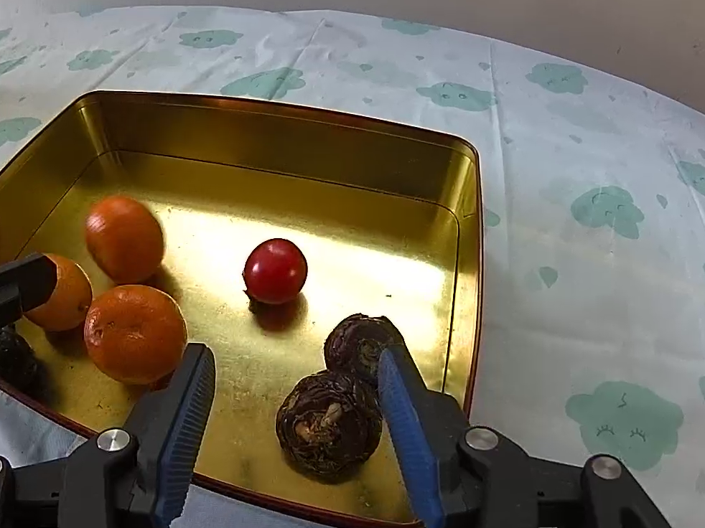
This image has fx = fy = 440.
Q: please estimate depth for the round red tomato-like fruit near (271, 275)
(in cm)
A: Roughly 18.9 centimeters from the viewpoint.
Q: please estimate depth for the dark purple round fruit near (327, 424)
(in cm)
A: Roughly 13.4 centimeters from the viewpoint.
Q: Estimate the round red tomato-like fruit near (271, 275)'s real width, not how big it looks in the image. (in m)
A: 0.027 meters wide.
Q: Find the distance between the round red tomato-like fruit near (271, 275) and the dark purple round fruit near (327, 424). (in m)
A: 0.074 meters
